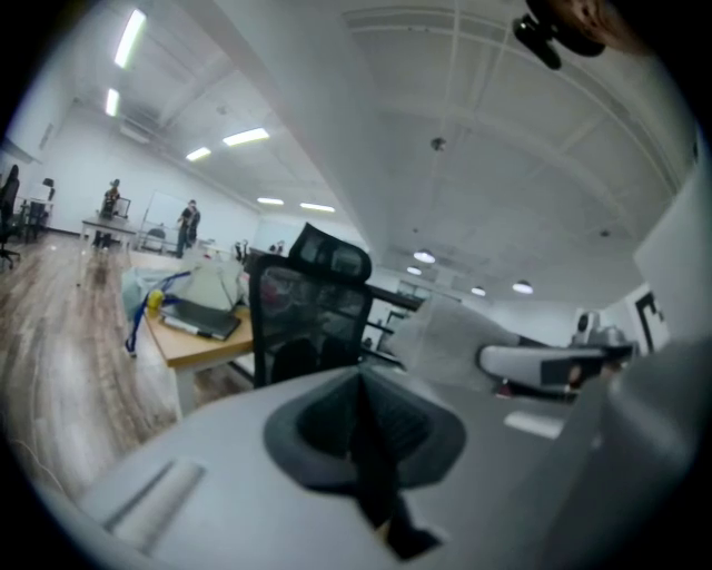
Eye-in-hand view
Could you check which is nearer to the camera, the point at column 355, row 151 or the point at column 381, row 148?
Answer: point at column 355, row 151
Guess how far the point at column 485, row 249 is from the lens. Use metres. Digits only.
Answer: 4.2
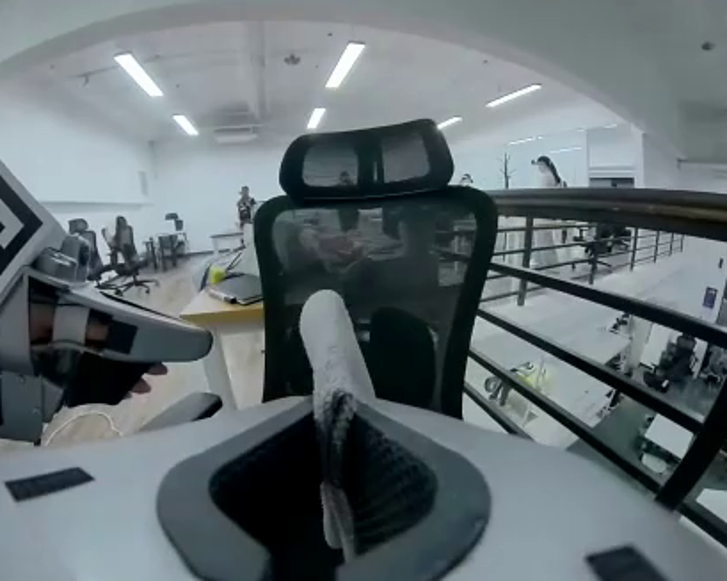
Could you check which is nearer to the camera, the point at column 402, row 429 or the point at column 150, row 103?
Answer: point at column 402, row 429
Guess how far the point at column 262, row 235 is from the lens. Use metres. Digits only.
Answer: 0.6
